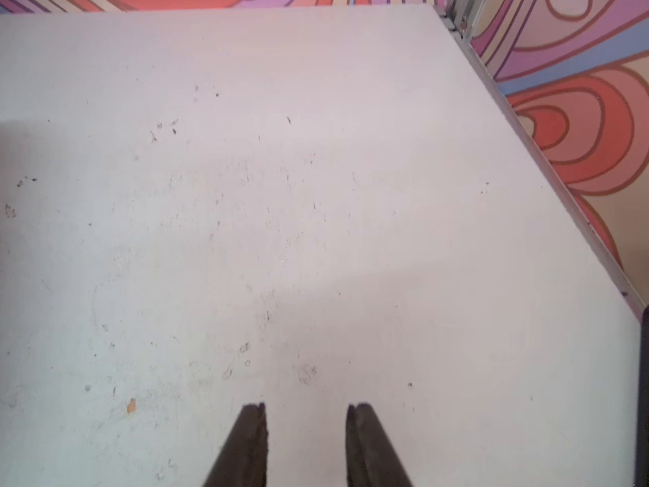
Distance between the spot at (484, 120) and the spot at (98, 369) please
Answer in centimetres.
roughly 35.7 centimetres

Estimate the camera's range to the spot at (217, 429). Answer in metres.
The depth is 0.180 metres.

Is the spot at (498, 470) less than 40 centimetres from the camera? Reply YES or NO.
YES

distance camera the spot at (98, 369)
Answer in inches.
The camera is 7.4 inches from the spot at (98, 369).

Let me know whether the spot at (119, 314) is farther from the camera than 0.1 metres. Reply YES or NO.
YES

